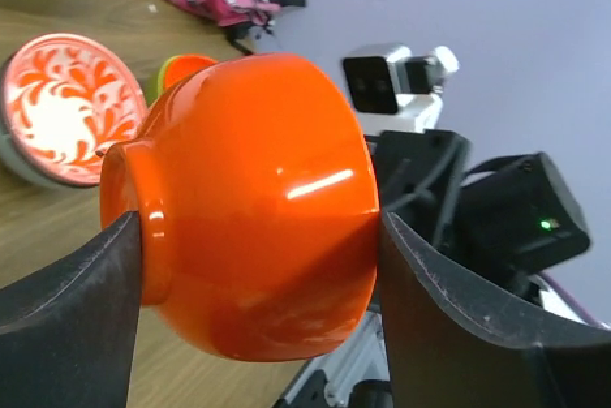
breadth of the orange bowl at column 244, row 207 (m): 0.084
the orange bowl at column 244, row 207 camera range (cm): 12.9
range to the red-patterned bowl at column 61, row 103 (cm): 40.7
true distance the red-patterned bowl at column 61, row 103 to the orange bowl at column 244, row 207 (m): 0.331
